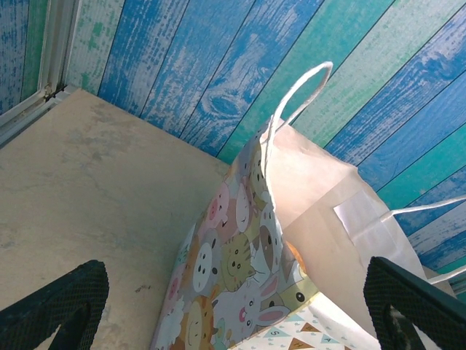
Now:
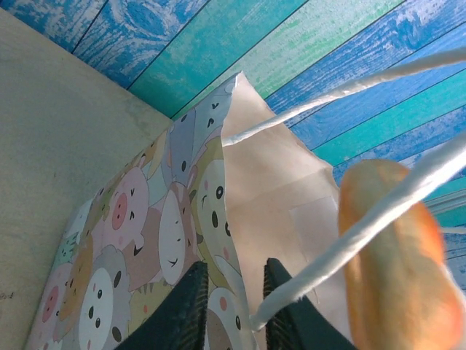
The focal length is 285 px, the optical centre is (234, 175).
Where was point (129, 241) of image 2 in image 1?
[219, 221]
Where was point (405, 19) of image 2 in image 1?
[430, 59]
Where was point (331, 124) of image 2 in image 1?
[393, 159]
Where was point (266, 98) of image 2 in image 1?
[325, 147]
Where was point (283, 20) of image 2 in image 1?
[323, 84]
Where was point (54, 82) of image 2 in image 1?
[169, 156]
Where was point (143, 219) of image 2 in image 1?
[226, 206]
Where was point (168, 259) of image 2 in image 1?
[241, 220]
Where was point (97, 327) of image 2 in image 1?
[203, 273]
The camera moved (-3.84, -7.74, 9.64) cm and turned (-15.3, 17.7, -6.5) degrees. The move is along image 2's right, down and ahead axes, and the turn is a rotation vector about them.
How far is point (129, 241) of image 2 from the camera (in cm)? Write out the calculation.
Same point in image 1: (219, 221)
Lens distortion: small
Without the rotation = (219, 221) rotated by (15.3, -17.7, 6.5) degrees = (125, 137)
Disparity in y = 137 - 241 = -104 px
Pixels from centre = 137 - 175 = -38 px
Depth = (focal length * move down - pixels from centre * move ahead) / disparity = (285 * (-7.74) - (-38) * 9.64) / (-104) = (-2205.9 - (-366.32)) / (-104) = -1839.58 / (-104) = 17.7 cm
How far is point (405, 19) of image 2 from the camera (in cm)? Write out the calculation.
Same point in image 1: (430, 59)
Lens distortion: small
Without the rotation = (430, 59) rotated by (15.3, -17.7, 6.5) degrees = (352, 5)
Disparity in x = 352 - 405 = -53 px
Pixels from centre = 352 - 234 = 118 px
Depth = (focal length * move right - pixels from centre * move ahead) / disparity = (285 * (-3.84) - 118 * 9.64) / (-53) = (-1094.4 - 1137.52) / (-53) = -2231.92 / (-53) = 42.1 cm
